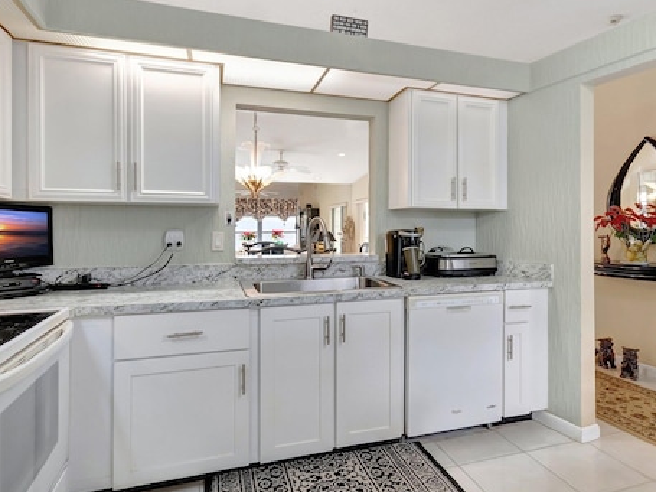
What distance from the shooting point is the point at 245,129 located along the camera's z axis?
5582mm

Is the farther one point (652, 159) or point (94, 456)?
point (652, 159)

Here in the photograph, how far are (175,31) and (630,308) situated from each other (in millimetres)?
4094

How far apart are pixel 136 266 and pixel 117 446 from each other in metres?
1.00

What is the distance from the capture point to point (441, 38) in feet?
9.98

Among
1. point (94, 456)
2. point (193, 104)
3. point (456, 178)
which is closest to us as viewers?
point (94, 456)

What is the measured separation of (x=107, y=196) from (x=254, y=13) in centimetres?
151

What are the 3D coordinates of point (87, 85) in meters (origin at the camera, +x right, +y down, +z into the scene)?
(-1.19, -0.80, 2.28)

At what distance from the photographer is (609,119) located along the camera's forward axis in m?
3.82

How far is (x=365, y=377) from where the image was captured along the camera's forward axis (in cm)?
239

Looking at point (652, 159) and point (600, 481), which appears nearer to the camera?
point (600, 481)

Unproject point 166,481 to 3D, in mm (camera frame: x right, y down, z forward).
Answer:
(-742, 1096, 2130)

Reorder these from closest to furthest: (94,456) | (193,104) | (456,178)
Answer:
(94,456)
(193,104)
(456,178)

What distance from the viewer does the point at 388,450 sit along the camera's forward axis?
243cm

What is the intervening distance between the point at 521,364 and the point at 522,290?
468 mm

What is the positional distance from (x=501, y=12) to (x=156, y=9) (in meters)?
1.99

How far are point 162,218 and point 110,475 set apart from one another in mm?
1355

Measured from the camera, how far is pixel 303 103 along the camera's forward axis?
2.92 m

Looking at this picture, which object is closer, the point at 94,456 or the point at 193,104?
the point at 94,456

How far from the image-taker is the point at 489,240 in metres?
3.23

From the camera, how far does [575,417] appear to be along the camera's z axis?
8.26 feet

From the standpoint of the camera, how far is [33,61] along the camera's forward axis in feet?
7.23

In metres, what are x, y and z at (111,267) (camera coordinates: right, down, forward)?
(-1.23, 0.12, 2.62)
